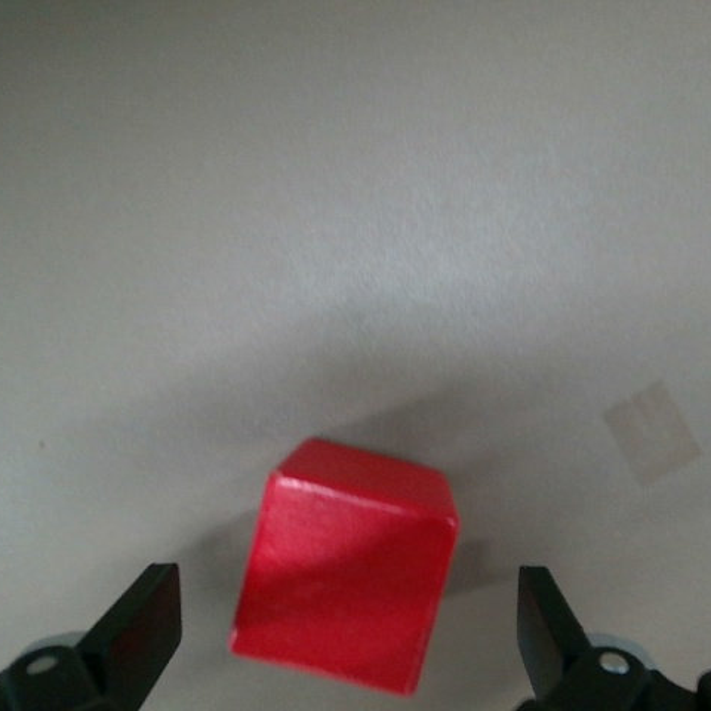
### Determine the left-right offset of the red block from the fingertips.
0.3 centimeters right

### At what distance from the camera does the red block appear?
~14.6 centimeters

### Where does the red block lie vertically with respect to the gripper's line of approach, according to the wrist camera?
2.2 centimeters up

